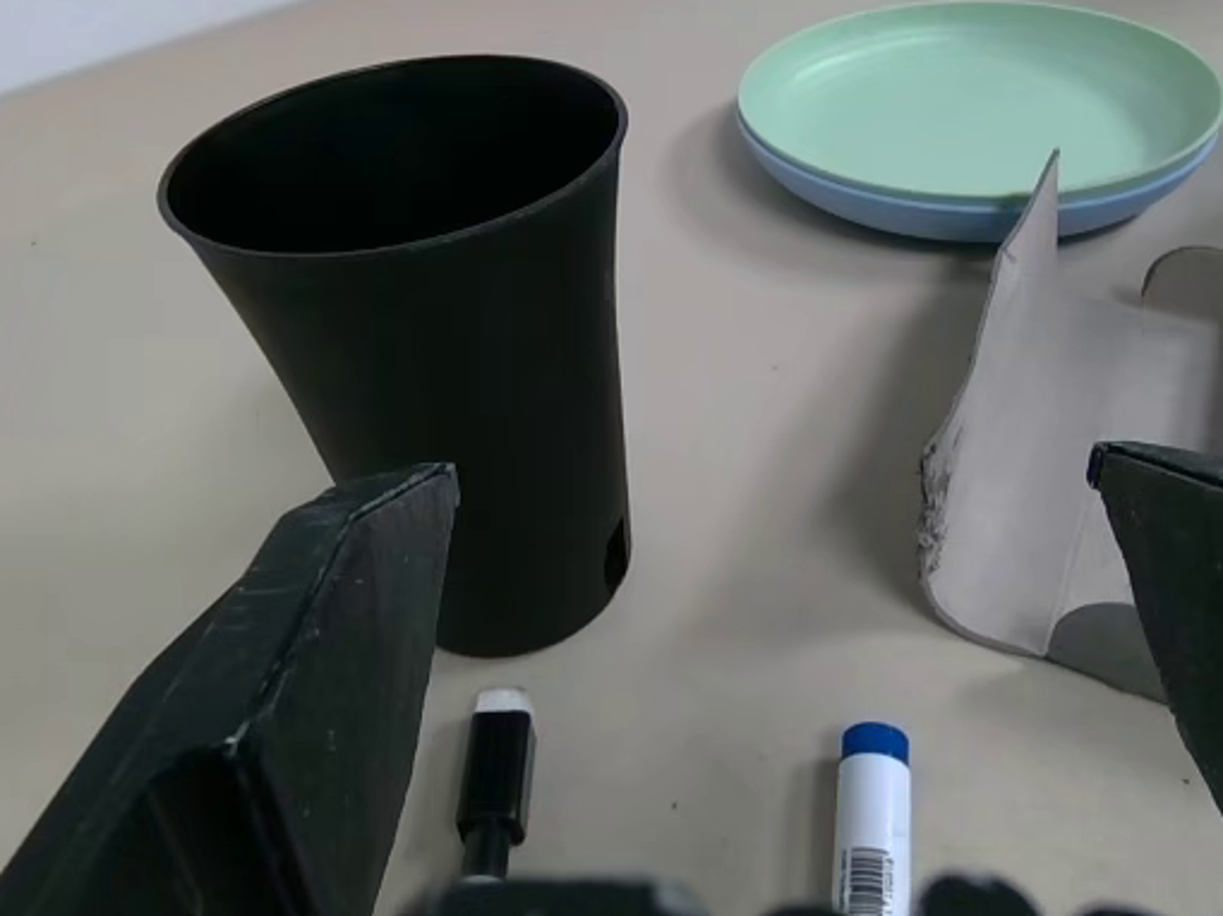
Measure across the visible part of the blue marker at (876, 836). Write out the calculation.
Real size ≈ 1.2 cm
Opposite edges: (838, 835), (910, 838)
Size in pixels = √((910 − 838)² + (838 − 835)²) = 72 px
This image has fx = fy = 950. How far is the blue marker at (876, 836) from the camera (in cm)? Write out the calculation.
Distance from the camera = focal length × real size ÷ size in pixels = 950 × 1.2 ÷ 72 = 15.8 cm
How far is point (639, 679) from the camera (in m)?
0.202
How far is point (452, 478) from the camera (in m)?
0.108
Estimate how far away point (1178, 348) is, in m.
0.273
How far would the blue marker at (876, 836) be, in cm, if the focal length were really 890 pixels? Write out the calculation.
Distance from the camera = focal length × real size ÷ size in pixels = 890 × 1.2 ÷ 72 = 14.8 cm
